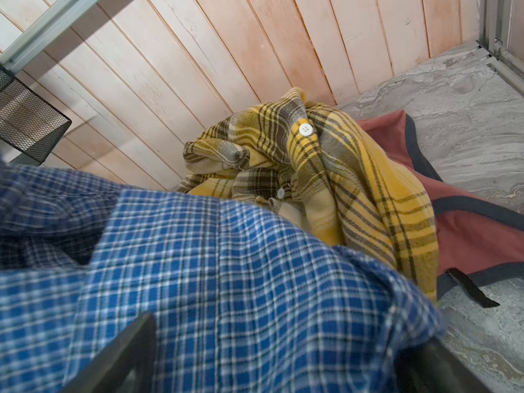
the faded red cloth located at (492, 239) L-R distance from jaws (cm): right 23.5
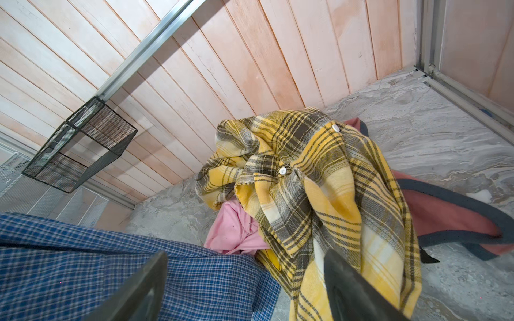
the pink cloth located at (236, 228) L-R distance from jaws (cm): left 1.2
